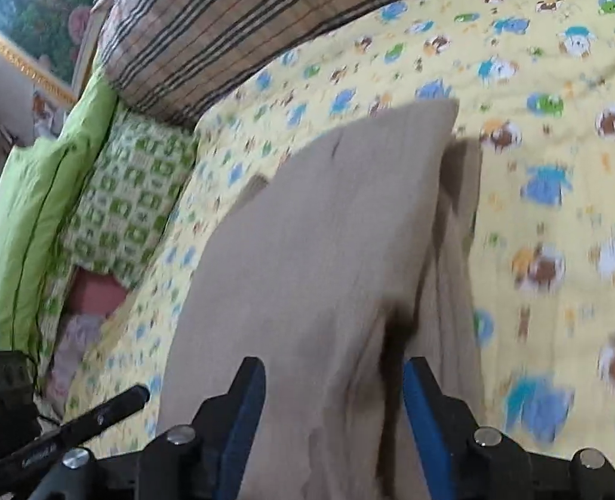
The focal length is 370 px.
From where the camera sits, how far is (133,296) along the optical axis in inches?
25.25

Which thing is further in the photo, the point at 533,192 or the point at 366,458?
the point at 533,192

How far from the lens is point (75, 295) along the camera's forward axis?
2.170 ft

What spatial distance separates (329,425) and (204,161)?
23.16 inches

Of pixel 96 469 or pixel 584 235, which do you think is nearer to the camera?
pixel 96 469

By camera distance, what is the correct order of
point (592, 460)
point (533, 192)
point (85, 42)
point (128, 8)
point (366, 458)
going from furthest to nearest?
point (85, 42) > point (128, 8) > point (533, 192) > point (366, 458) > point (592, 460)

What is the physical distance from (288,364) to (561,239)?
16.4 centimetres

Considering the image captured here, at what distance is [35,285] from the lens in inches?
22.58

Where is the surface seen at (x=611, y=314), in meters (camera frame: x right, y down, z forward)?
(0.139, 0.027, 0.124)

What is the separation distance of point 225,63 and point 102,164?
13.52 inches

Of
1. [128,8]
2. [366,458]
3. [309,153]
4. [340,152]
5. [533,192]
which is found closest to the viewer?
[366,458]

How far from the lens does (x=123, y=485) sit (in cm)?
6.2

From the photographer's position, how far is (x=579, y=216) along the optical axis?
16.5 cm

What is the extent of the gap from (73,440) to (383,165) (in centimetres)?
27.6

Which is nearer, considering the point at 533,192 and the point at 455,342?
the point at 455,342

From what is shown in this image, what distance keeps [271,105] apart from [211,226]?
0.196 m

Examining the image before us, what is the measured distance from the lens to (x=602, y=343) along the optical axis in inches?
4.78

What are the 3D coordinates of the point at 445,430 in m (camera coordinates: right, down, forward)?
(0.034, 0.045, 0.079)

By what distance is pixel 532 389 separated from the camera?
0.460 ft

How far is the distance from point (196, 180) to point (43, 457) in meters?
0.557

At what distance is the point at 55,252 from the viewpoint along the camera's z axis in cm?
62.0

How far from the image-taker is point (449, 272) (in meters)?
0.166

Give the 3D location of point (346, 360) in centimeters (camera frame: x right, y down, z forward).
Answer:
(1.7, 4.9, 15.7)
